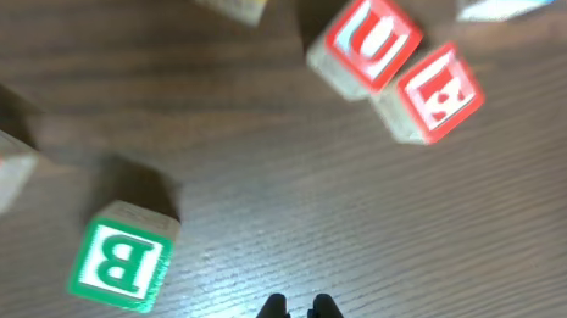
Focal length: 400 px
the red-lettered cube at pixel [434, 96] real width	0.04 meters.
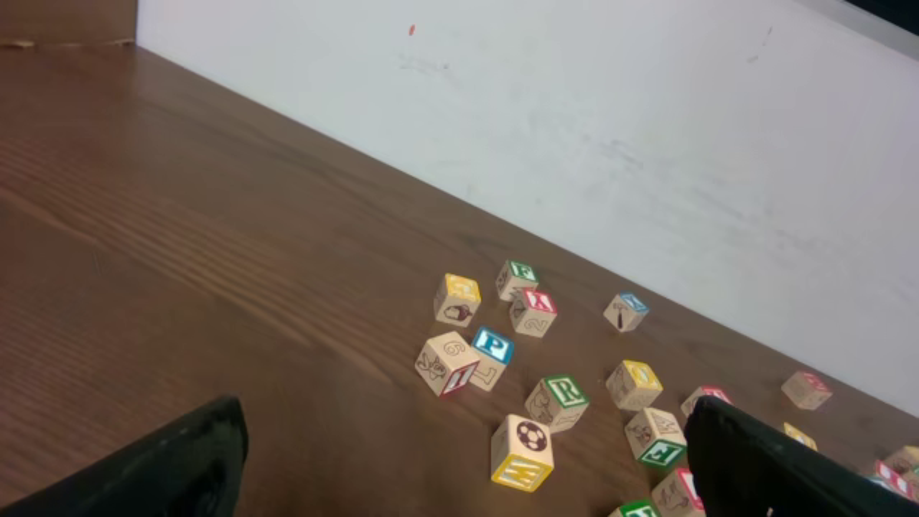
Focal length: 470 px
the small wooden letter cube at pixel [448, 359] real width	0.04 meters.
